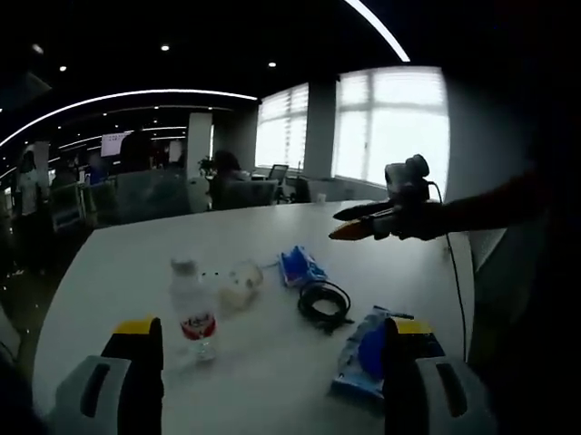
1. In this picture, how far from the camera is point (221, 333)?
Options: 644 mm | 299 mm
299 mm
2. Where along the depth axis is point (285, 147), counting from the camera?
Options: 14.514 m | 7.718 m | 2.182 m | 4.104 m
4.104 m
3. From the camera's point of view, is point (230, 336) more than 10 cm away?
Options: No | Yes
Yes
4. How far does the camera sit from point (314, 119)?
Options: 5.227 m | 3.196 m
3.196 m
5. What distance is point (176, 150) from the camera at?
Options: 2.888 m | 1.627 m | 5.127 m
5.127 m
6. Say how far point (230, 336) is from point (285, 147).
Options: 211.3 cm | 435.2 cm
435.2 cm
